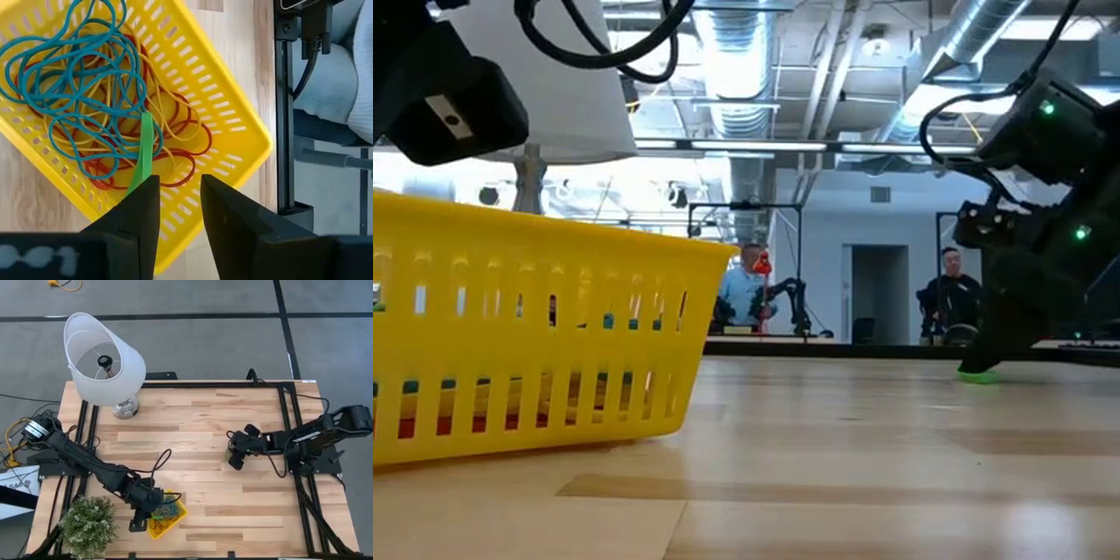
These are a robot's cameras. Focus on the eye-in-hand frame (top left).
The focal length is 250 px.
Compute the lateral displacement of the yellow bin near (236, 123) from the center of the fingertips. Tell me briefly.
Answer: Roughly 4.1 cm right for the yellow bin near (236, 123).
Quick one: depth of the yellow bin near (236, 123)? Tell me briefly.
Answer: Roughly 16.8 cm from the viewpoint.
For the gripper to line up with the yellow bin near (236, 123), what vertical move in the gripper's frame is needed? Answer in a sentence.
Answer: I'd say 1.0 cm up.
